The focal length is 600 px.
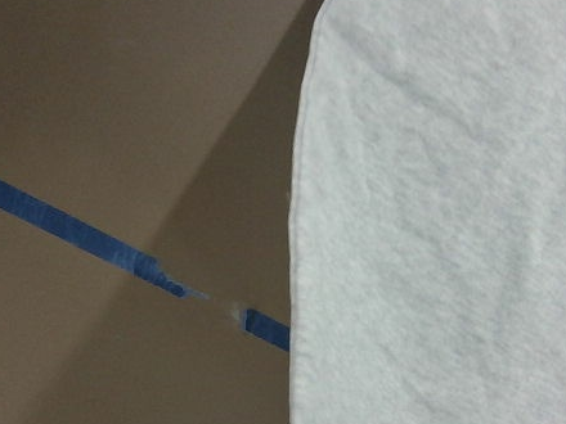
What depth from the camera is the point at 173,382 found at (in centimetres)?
24.9

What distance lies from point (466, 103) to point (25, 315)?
21.4 centimetres

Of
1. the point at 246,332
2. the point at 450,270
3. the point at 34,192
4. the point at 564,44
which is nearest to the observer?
the point at 34,192

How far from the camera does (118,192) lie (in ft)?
0.789

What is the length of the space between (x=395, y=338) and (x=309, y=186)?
0.254 ft

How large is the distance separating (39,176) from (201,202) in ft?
0.217

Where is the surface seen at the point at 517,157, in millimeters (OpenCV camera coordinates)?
(110, -25, 291)

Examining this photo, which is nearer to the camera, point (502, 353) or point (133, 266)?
point (133, 266)

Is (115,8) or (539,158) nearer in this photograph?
(115,8)

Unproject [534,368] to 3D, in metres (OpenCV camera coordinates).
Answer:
(0.118, 0.074, 0.288)

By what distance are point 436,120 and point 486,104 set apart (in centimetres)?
2.7

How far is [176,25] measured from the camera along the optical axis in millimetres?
246

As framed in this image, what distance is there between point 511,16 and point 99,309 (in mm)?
228

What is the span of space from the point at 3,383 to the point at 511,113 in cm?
25.4

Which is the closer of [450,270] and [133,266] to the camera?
[133,266]

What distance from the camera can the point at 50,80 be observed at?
9.12 inches

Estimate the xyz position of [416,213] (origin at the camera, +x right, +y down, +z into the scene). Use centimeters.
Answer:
(5.9, 0.1, 27.4)

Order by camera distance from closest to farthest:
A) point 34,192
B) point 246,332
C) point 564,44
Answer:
point 34,192 → point 246,332 → point 564,44

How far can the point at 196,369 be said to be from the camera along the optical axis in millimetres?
251

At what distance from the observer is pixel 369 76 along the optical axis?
26.9 centimetres

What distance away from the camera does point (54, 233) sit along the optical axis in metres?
0.233

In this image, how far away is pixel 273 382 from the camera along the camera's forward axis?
0.260 metres

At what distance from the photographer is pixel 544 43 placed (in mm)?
295
